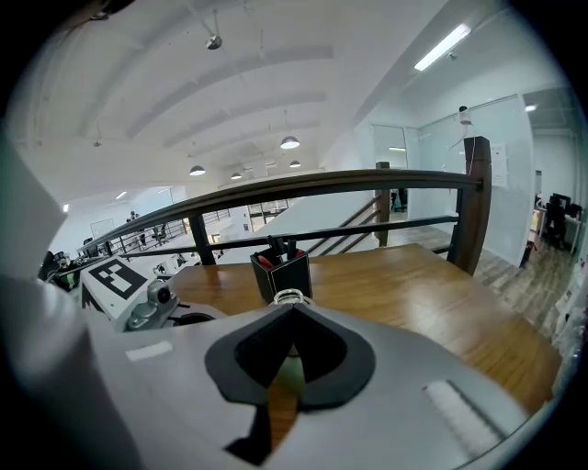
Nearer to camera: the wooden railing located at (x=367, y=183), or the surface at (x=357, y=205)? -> the wooden railing located at (x=367, y=183)
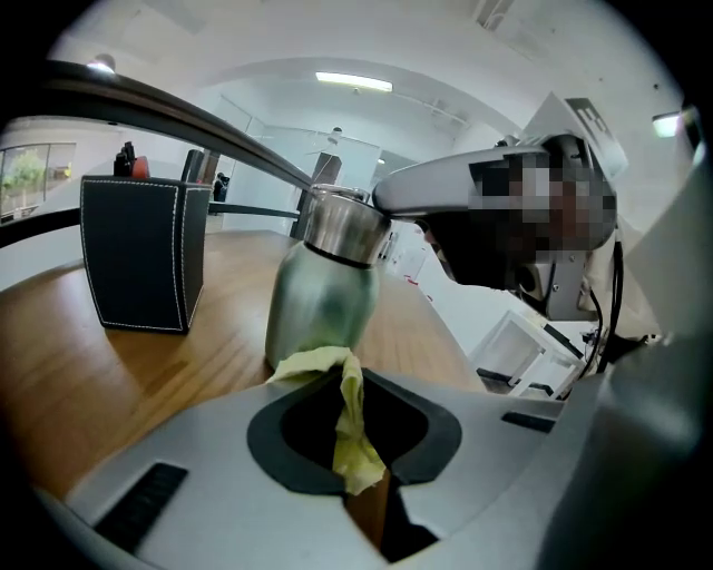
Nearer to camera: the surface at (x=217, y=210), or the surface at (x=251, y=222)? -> the surface at (x=217, y=210)
